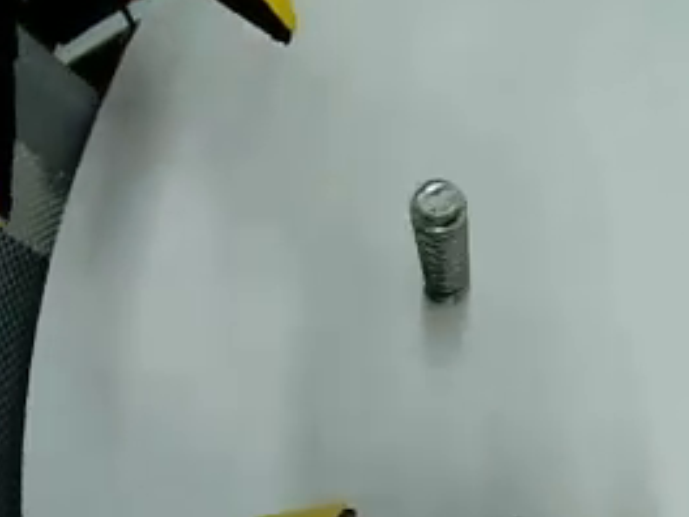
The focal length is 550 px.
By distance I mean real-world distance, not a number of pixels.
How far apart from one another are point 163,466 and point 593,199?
19.2 cm

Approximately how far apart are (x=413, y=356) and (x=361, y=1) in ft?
0.646

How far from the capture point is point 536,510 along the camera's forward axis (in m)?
0.153

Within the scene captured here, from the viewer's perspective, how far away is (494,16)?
0.257 meters

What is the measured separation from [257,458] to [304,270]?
2.79 inches

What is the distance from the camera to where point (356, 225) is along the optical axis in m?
0.213

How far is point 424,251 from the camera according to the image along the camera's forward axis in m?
0.162

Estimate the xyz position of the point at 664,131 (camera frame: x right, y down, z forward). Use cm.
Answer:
(13.6, -5.8, 20.8)

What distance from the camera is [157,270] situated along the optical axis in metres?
0.223

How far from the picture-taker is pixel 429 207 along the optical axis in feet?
0.477

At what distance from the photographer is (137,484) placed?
18.4cm

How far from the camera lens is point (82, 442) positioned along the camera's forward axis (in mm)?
196

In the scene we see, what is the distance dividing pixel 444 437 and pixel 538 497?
3.6 centimetres

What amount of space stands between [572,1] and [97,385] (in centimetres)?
29.2

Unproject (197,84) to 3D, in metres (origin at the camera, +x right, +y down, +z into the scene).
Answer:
(-0.080, -0.087, 0.271)

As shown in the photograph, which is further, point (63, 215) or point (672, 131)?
point (63, 215)

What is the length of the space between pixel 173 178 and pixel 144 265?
42mm

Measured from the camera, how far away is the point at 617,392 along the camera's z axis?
16.4 centimetres

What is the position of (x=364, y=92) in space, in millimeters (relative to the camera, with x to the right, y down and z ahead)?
(6, -75, 245)

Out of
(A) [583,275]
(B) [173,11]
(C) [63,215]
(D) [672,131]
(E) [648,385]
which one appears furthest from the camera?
(B) [173,11]

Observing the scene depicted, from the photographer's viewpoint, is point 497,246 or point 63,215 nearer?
point 497,246

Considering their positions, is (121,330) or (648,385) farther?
(121,330)

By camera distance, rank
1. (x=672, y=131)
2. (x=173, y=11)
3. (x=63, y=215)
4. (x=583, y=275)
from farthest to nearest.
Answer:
(x=173, y=11)
(x=63, y=215)
(x=672, y=131)
(x=583, y=275)
